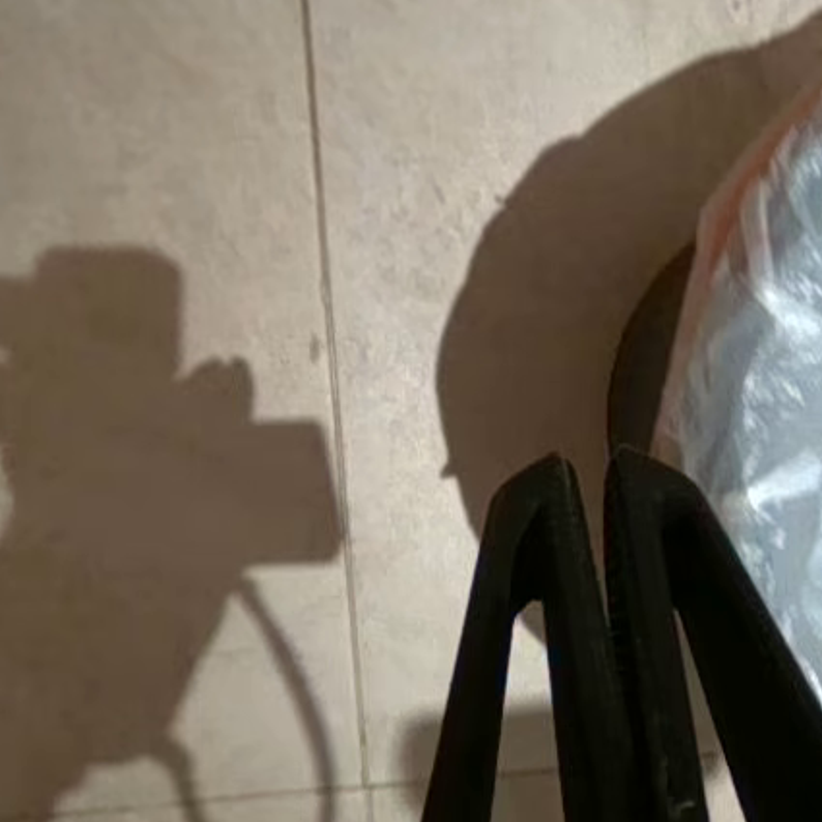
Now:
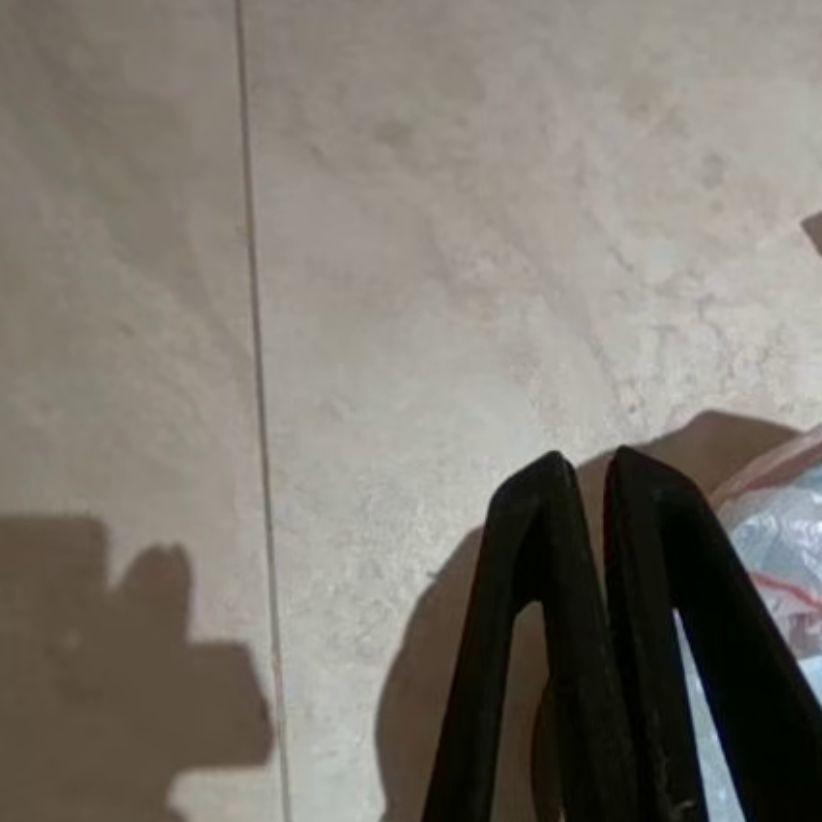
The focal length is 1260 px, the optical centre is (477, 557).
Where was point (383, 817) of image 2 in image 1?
[444, 470]
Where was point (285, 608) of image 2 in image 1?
[335, 235]
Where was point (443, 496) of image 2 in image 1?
[515, 105]
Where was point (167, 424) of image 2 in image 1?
[195, 18]
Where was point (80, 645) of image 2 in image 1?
[108, 274]
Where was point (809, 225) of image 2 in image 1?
out of view
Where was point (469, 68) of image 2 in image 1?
out of view
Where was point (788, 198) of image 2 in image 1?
out of view
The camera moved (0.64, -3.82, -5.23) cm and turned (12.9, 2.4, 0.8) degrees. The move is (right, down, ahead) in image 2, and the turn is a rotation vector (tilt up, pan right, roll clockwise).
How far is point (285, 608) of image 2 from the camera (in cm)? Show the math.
In image 1: (335, 235)
Lens distortion: small
Without the rotation = (335, 235) rotated by (-12.9, -2.4, -0.8) degrees = (284, 527)
Disparity in y = 527 − 608 = -81 px
Pixels from centre = 527 − 557 = -30 px
Depth = (focal length × move down − pixels from centre × move ahead) ÷ disparity = (1260 × (-3.82) − (-30) × (-5.23)) ÷ (-81) = (-4813.2 − 156.9) ÷ (-81) = -4970.1 ÷ (-81) = 61.4 cm
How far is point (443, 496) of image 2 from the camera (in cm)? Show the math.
In image 1: (515, 105)
Lens distortion: small
Without the rotation = (515, 105) rotated by (-12.9, -2.4, -0.8) degrees = (457, 406)
Disparity in y = 406 − 496 = -90 px
Pixels from centre = 406 − 557 = -151 px
Depth = (focal length × move down − pixels from centre × move ahead) ÷ disparity = (1260 × (-3.82) − (-151) × (-5.23)) ÷ (-90) = (-4813.2 − 789.73) ÷ (-90) = -5602.93 ÷ (-90) = 62.3 cm
